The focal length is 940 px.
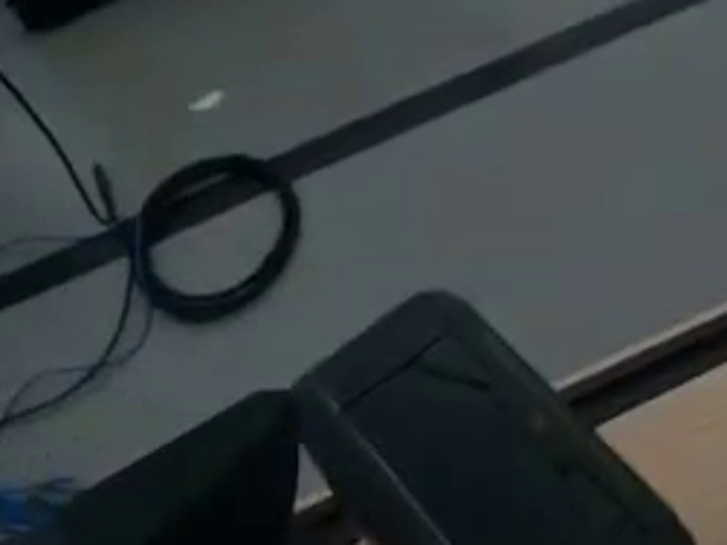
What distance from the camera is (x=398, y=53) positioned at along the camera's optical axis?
5.515ft

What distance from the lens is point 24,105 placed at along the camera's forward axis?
1.79m

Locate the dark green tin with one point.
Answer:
(511, 508)

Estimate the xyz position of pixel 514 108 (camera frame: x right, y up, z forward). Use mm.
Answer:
(252, 272, 1546)

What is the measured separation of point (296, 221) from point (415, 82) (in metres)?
0.35

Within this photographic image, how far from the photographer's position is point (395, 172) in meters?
1.52

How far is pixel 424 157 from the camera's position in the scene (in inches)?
59.97

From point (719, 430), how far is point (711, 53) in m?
1.48

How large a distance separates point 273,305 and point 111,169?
44.2 centimetres

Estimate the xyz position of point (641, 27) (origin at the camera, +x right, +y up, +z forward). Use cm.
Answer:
(48.4, 42.7, 159.1)

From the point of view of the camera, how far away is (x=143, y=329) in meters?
1.44

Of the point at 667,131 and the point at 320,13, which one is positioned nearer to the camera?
the point at 667,131

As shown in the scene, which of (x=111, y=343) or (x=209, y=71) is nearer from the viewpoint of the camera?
(x=111, y=343)

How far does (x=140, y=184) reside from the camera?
5.329 feet

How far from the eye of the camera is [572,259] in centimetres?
134.7

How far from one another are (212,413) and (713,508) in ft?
3.89

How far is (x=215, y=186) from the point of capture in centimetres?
157.8
